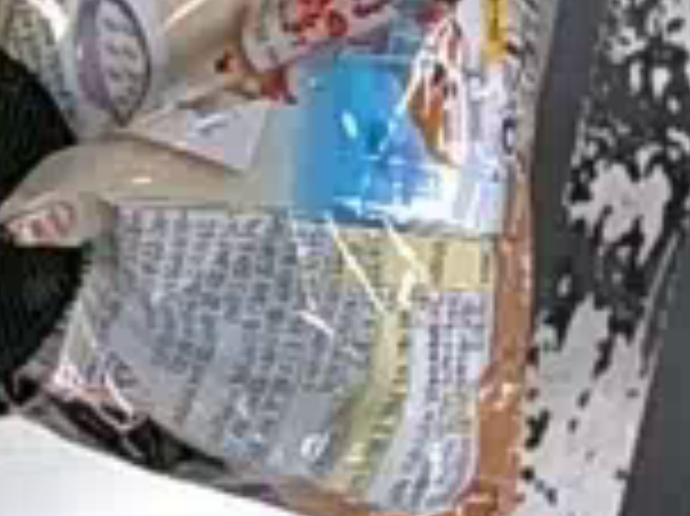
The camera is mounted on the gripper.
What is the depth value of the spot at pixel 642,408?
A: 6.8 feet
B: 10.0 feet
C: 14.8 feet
A: 6.8 feet
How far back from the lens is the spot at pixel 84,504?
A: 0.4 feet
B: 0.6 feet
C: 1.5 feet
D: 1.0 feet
C: 1.5 feet
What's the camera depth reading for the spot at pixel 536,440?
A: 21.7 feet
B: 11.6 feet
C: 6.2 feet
C: 6.2 feet
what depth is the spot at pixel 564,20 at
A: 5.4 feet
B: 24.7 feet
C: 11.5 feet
A: 5.4 feet
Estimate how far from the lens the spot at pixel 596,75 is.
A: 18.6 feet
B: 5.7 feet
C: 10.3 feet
B: 5.7 feet
